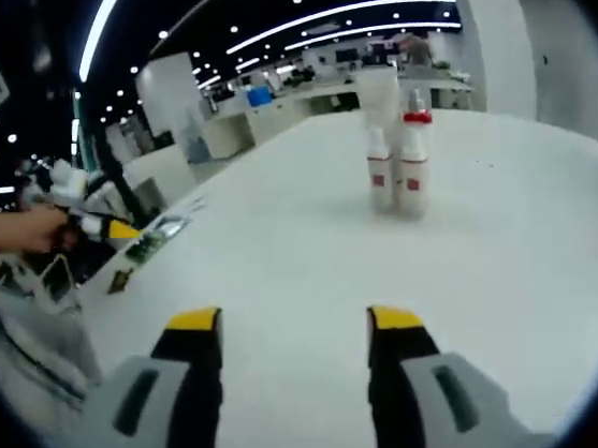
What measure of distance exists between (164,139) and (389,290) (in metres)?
4.947

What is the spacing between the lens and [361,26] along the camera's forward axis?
3.658 metres

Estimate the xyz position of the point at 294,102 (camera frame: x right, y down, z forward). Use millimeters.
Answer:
(-46, -1443, 2389)

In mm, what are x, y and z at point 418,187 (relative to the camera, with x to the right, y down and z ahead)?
(140, -42, 235)

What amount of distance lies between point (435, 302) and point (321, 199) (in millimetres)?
239

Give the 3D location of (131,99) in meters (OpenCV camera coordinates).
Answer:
(-3.838, -2.797, 3.457)

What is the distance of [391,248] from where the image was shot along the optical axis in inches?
9.41

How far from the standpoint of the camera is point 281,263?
0.879ft

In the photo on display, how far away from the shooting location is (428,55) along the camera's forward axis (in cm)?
254.9

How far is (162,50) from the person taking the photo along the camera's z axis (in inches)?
111.31

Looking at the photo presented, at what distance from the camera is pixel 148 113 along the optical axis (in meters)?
3.547

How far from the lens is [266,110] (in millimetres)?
2551

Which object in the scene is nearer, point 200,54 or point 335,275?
point 335,275

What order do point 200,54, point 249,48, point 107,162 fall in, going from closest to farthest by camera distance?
point 107,162
point 200,54
point 249,48

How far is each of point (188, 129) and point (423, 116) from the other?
4.689 metres

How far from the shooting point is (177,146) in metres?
1.749

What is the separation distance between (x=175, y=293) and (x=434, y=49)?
5894 millimetres

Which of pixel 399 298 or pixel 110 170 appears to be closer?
pixel 399 298

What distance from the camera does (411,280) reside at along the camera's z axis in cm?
19.8

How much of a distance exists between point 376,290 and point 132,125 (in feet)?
18.612

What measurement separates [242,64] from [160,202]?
4.823 metres

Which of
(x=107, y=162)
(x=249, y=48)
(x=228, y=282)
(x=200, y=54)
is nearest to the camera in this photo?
(x=228, y=282)

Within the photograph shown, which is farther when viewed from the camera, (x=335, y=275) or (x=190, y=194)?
(x=190, y=194)
